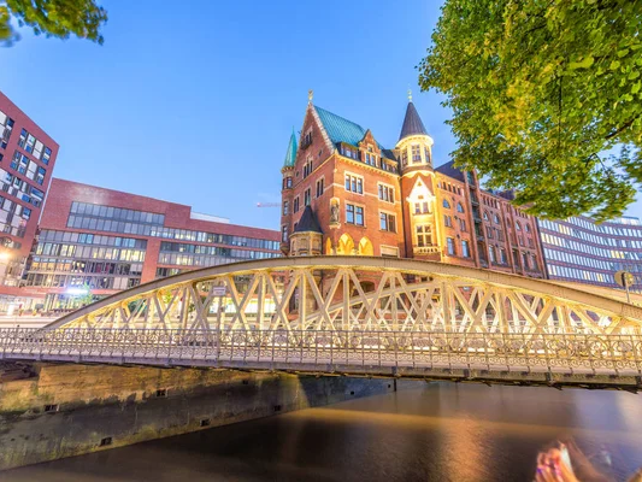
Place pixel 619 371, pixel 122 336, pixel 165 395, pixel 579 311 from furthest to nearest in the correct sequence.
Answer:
pixel 165 395 > pixel 122 336 > pixel 579 311 > pixel 619 371

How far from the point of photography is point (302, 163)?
34.5 meters

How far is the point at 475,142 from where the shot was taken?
895 centimetres

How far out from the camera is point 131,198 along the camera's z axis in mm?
63790

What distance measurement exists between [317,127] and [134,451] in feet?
97.3

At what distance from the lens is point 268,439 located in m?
16.9

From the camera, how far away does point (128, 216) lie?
63.4 meters

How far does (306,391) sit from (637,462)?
18.1 metres

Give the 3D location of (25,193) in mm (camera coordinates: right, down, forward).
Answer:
(-52600, -8522, 53745)

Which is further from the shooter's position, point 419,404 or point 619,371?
point 419,404

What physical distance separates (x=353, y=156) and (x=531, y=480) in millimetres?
26501

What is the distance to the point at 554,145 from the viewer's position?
732 centimetres

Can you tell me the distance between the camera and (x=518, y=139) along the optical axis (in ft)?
22.8

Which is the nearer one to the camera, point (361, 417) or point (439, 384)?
point (361, 417)

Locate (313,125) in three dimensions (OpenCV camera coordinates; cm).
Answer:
(-75, -1279, 3238)

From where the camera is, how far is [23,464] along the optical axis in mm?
13017

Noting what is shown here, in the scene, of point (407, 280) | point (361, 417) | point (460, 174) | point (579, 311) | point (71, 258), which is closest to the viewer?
point (579, 311)

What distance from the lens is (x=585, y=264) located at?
58.3m

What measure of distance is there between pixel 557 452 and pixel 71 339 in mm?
23956

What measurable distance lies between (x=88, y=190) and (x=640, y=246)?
12750 centimetres

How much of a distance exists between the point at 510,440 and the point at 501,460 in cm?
286

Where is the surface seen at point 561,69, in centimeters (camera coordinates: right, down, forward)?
(454, -323, 533)

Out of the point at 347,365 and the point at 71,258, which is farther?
the point at 71,258
